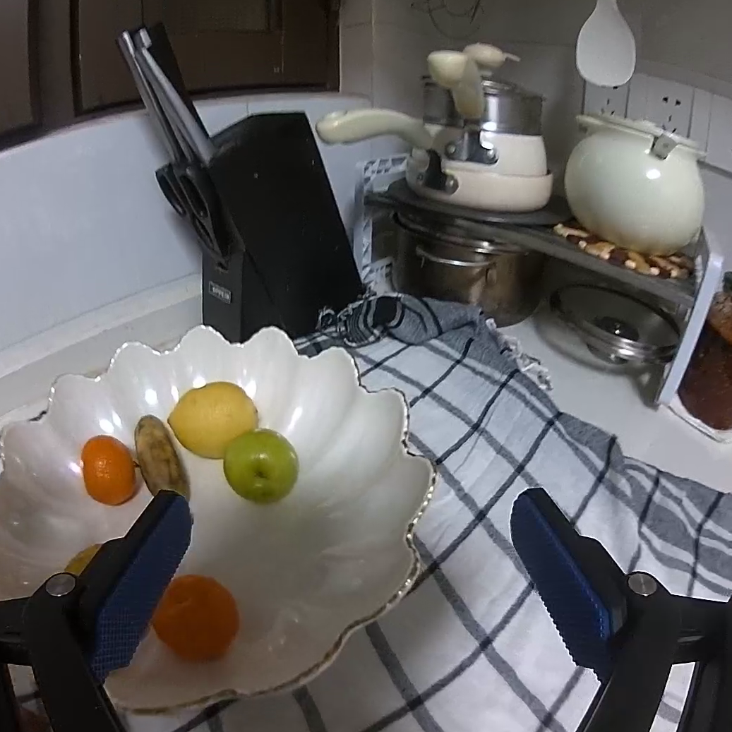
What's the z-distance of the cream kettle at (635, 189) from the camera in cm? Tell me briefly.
31.5cm.

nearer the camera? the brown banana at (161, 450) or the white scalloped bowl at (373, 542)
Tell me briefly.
The white scalloped bowl, it seems.

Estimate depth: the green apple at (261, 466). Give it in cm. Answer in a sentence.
Its depth is about 25.8cm.

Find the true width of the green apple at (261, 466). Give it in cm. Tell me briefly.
Around 4.8cm across.

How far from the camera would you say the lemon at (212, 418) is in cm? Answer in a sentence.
The depth is 28.6cm.

